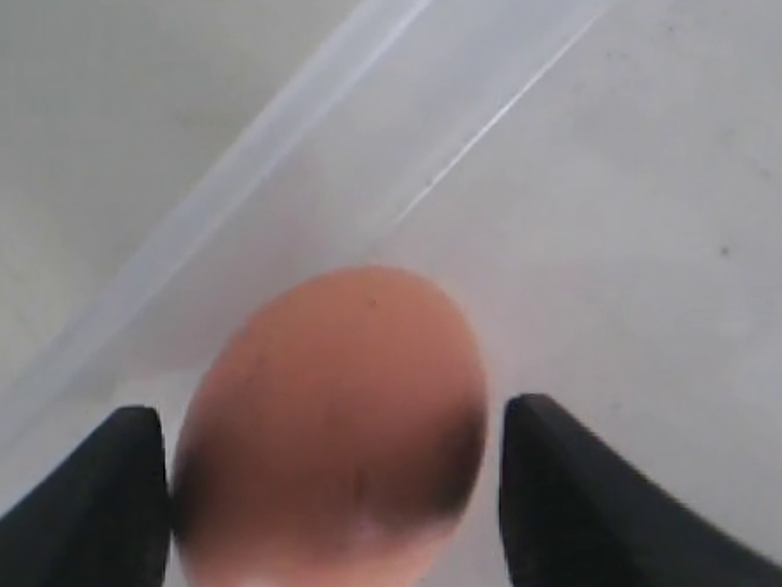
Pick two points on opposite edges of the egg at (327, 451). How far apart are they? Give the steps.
Actual size ≈ 4.1 cm
Endpoints: (207, 371), (450, 533)
Size in pixels = √((450 - 207)² + (533 - 371)²) = 292 px
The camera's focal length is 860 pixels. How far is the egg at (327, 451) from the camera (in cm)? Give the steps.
Depth = focal length × actual size / size in pixels = 860 × 4.1 / 292 = 12.1 cm
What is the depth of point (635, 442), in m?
0.146
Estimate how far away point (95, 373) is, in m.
0.181
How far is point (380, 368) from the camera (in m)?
0.119
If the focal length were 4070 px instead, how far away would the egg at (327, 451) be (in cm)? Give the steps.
Depth = focal length × actual size / size in pixels = 4070 × 4.1 / 292 = 57.1 cm
